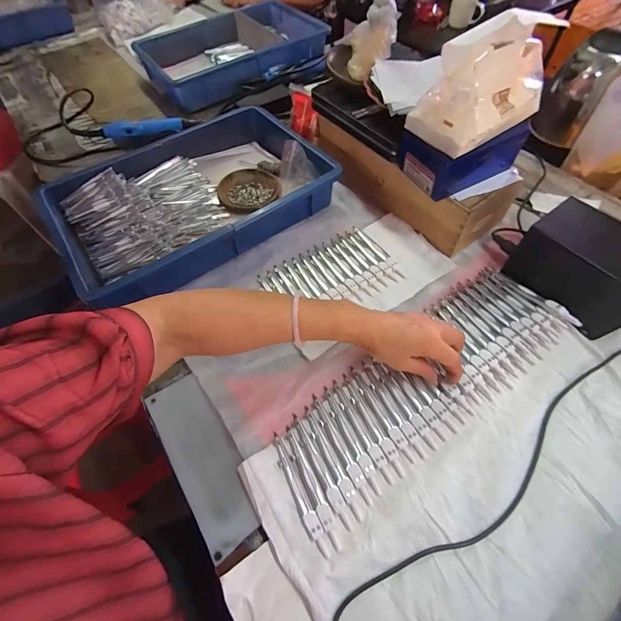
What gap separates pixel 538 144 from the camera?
0.734 meters

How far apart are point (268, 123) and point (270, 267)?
1.119ft

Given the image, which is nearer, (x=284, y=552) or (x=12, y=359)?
(x=12, y=359)

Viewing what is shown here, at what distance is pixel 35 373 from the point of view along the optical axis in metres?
0.224

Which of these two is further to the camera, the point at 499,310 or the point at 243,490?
the point at 499,310

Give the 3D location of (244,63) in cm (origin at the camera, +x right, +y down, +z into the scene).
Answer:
(-15.6, -59.0, 79.4)

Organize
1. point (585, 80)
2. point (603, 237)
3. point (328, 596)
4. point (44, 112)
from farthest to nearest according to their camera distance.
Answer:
point (44, 112), point (585, 80), point (603, 237), point (328, 596)

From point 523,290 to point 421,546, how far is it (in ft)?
1.174

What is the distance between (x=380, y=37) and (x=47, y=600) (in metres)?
0.729

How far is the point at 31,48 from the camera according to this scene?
42.98 inches

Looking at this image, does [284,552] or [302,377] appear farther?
[302,377]

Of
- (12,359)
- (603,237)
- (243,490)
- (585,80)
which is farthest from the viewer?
(585,80)

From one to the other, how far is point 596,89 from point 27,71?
1.506m

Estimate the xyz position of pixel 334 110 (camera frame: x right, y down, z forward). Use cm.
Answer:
(4.0, -33.2, 55.4)

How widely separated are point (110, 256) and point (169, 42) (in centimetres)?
76.9

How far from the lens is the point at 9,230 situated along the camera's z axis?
1572 millimetres

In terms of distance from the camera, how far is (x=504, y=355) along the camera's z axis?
42.8 centimetres

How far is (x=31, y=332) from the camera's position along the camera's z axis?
252 millimetres

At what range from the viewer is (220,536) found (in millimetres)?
342

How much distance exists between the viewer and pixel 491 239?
548mm

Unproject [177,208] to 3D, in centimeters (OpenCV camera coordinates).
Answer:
(-23.2, -17.6, 57.9)

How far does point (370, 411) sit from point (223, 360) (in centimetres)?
20.5

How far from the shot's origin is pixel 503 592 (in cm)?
31.1
